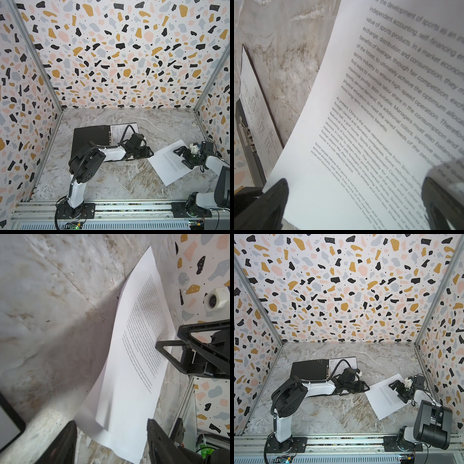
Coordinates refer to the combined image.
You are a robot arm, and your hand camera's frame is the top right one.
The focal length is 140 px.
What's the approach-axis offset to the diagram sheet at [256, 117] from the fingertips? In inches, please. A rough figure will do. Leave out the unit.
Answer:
10
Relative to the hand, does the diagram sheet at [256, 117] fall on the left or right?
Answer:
left
